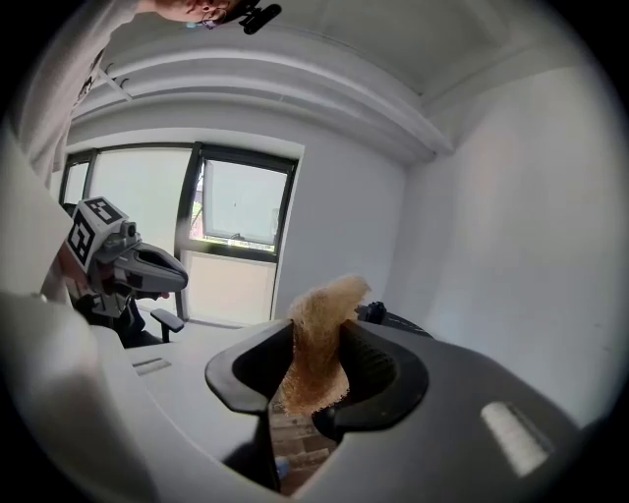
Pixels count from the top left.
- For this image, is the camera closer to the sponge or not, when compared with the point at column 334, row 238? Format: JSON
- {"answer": true}
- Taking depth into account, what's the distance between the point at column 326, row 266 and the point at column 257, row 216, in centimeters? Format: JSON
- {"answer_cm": 83}
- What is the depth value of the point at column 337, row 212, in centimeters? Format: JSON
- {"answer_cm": 114}
